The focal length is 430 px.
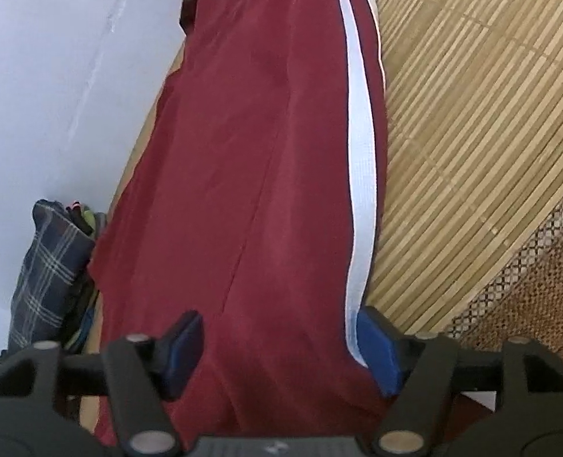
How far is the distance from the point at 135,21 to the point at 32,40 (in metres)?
0.23

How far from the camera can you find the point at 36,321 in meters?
0.80

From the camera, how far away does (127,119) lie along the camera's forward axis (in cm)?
87.9

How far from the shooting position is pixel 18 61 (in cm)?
72.9

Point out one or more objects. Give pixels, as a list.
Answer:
- woven mat bed [529, 54]

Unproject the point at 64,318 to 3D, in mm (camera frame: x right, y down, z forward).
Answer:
(-461, 184, 807)

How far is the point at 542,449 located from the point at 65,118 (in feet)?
3.22

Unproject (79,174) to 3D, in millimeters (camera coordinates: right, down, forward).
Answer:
(-474, -134, 921)

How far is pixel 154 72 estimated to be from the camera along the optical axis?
83.5 centimetres

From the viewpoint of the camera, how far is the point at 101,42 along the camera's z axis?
0.77 metres

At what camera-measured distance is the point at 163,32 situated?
790 mm

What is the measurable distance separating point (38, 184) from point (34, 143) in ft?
0.35

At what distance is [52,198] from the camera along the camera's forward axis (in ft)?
3.06

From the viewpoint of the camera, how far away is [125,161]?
93.3 cm
